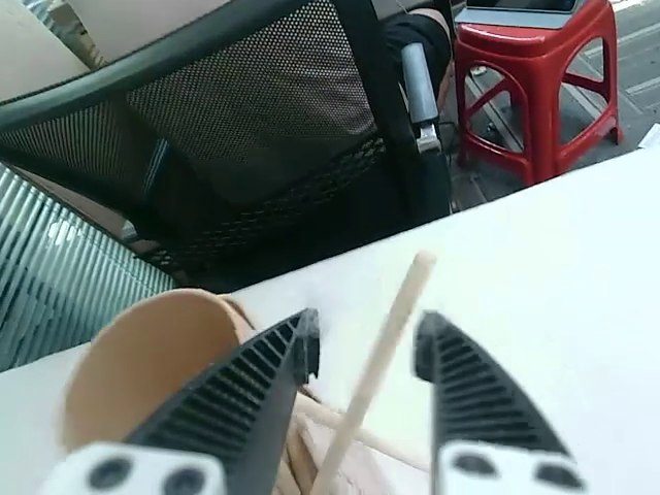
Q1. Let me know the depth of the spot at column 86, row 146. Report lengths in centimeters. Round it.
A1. 46 centimeters.

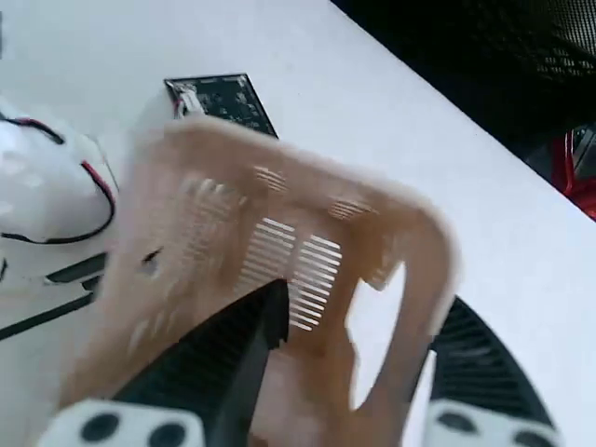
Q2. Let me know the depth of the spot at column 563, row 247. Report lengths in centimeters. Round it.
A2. 34 centimeters.

